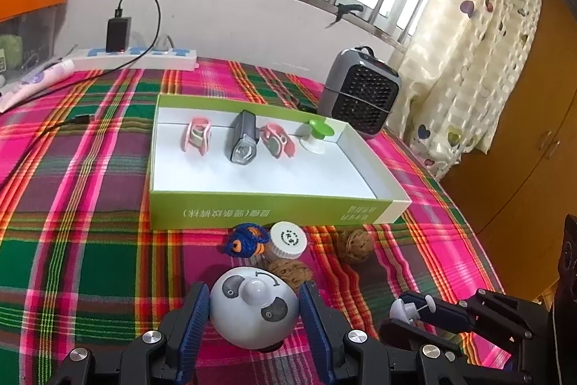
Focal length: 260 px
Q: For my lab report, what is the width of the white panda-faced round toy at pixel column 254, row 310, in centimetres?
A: 4.2 centimetres
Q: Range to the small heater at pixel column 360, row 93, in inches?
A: 12.1 inches
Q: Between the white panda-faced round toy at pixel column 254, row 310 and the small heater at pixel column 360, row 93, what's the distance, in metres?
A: 0.336 metres
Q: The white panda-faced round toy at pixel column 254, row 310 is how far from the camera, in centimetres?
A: 10.8 centimetres
